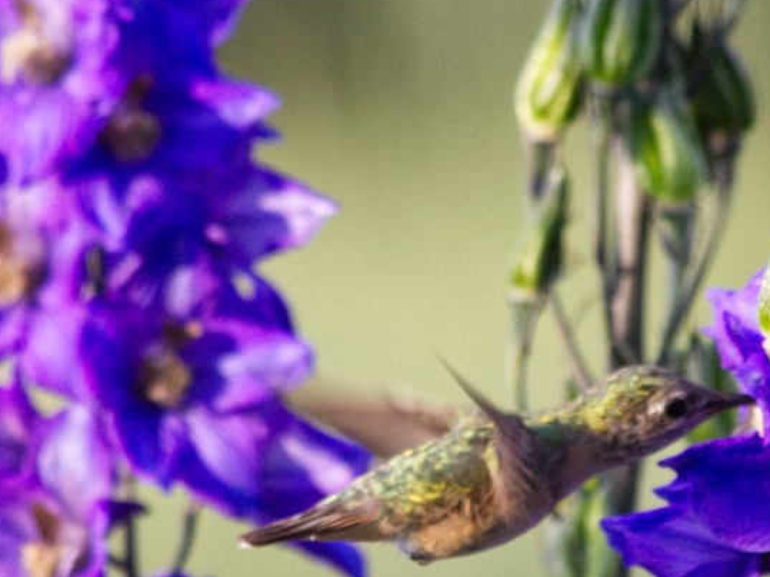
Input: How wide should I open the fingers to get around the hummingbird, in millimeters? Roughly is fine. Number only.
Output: 26
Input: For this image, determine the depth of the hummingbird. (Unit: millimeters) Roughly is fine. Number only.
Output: 463
